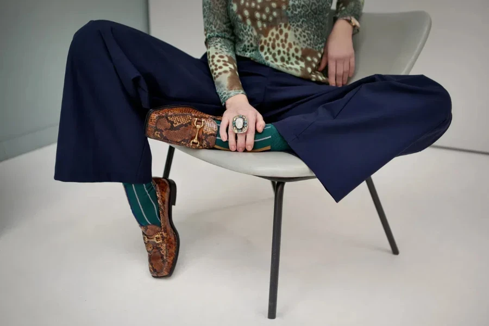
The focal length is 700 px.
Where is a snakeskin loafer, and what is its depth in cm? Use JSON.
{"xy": [163, 234], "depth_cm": 175.2}
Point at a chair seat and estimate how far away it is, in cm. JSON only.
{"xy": [254, 162], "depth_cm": 148.0}
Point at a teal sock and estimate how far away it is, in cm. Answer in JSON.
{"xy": [260, 140], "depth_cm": 154.4}
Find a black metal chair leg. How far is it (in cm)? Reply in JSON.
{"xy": [276, 249], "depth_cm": 158.0}
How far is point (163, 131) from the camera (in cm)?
153.3
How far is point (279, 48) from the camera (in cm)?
177.4
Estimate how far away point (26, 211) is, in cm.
210.9
